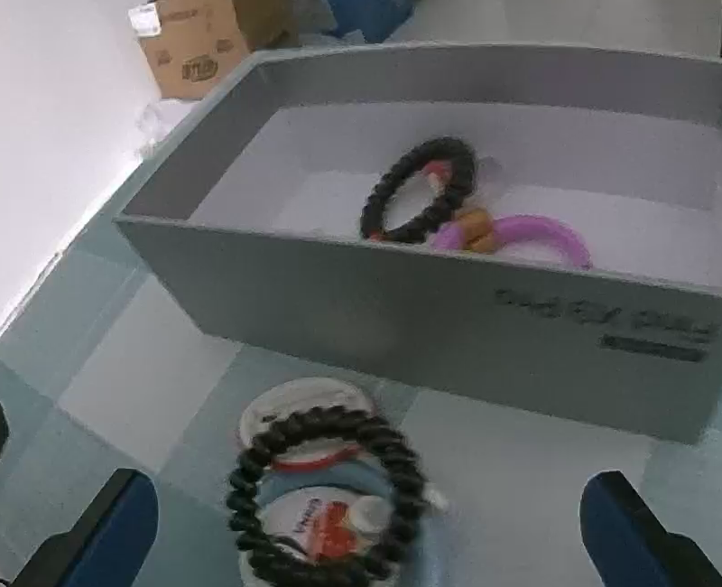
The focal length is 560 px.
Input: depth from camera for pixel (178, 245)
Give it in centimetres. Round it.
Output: 16 centimetres.
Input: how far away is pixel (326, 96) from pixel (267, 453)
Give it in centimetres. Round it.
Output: 14 centimetres.
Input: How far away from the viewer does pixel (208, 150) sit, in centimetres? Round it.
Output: 20 centimetres.
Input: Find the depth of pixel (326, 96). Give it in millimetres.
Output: 217 millimetres.
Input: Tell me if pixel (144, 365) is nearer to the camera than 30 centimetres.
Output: Yes.
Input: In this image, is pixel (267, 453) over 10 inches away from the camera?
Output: No.
